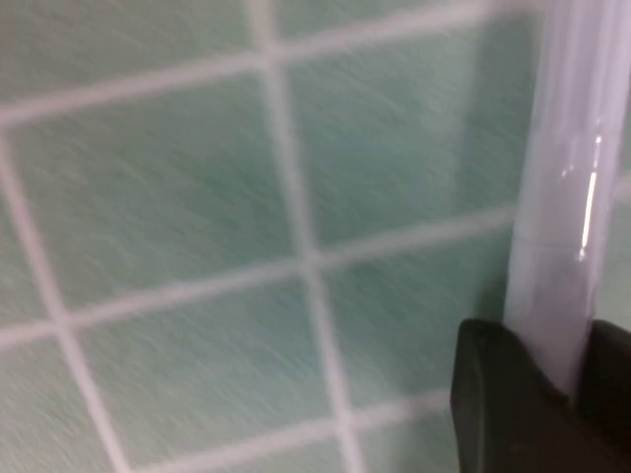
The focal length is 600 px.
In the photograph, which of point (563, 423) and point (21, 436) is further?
point (21, 436)

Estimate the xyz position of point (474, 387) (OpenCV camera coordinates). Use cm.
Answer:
(2.8, 2.4, 10.1)

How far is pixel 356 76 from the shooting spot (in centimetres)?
10.6

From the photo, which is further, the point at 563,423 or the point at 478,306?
the point at 478,306

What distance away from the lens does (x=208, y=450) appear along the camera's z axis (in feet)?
0.414

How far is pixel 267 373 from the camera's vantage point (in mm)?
124

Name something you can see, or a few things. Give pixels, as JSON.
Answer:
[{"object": "pen", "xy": [562, 197]}]

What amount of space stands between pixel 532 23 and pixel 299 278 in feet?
0.204

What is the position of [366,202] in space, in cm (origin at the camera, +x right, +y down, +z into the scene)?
(1.1, -0.8, 11.4)

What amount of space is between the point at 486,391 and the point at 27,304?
0.278 ft

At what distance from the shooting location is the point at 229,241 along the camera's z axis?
115 mm

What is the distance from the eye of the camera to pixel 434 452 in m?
0.132

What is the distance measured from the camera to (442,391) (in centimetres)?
12.5

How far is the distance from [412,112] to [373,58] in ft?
0.039

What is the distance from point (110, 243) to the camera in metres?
0.113

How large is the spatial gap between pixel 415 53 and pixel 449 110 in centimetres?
1.2

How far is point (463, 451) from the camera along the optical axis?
0.111m

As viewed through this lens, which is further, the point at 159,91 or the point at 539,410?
the point at 159,91
